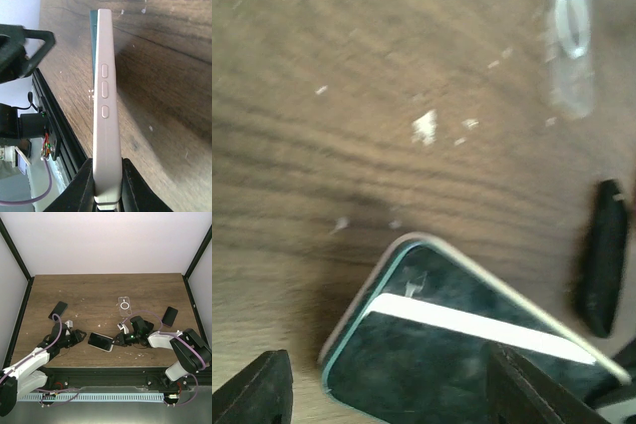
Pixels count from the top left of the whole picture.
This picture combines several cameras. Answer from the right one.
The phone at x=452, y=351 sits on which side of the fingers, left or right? Right.
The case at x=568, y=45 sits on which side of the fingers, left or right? Right.
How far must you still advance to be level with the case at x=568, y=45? About 29.1 cm.
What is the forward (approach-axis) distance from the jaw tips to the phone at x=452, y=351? About 5.0 cm.
